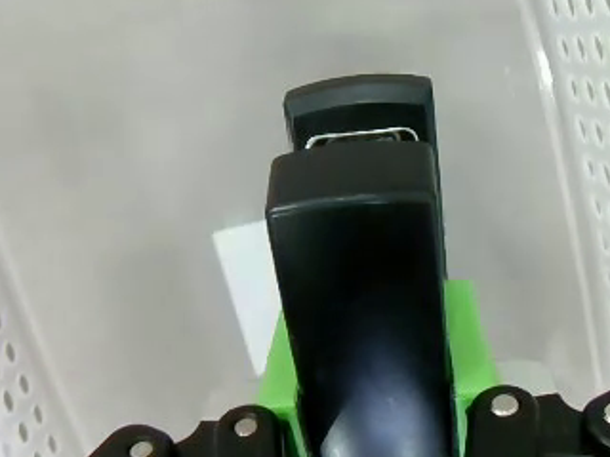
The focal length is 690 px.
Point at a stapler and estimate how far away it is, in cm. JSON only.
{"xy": [361, 358], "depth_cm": 10.9}
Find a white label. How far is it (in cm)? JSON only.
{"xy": [237, 267], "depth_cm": 21.2}
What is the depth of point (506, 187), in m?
0.21
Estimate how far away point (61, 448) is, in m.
0.21
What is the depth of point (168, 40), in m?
0.20
